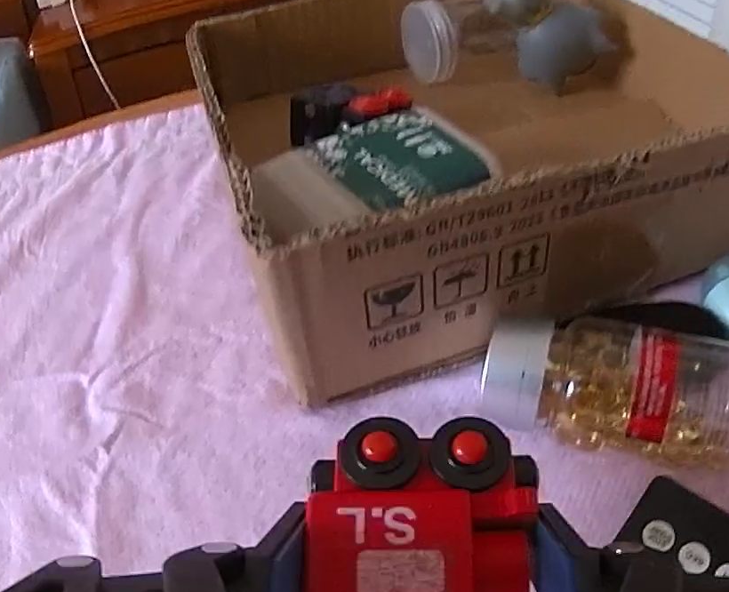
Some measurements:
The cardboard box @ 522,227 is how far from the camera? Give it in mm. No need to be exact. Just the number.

210

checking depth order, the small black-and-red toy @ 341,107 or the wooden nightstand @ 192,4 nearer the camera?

small black-and-red toy

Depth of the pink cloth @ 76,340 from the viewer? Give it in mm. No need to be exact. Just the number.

272

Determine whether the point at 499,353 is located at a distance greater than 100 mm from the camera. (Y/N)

Y

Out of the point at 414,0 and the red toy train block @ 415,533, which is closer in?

red toy train block @ 415,533

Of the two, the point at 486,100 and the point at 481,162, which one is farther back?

point at 486,100

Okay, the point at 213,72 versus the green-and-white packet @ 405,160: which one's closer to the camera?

green-and-white packet @ 405,160

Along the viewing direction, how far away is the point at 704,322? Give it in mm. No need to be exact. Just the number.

240

